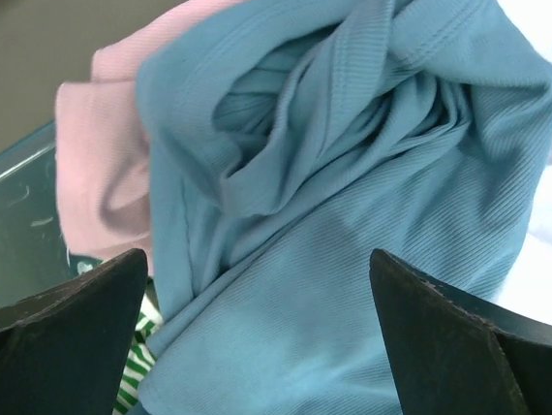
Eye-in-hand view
[request] Camera distance of the point at (120, 206)?
[reply] Depth: 0.203 meters.
[request] What's the distance from my viewpoint to the point at (226, 316)?
[reply] 0.200 meters from the camera.
[request] In terms of distance from the camera, does the point at (85, 373) exceed the point at (293, 194)?
[reply] nope
[request] What's the distance from my viewpoint to the pink garment at (103, 163)?
[reply] Close to 0.187 meters.
[request] Depth reading at the point at (356, 399)?
[reply] Depth: 0.221 meters.
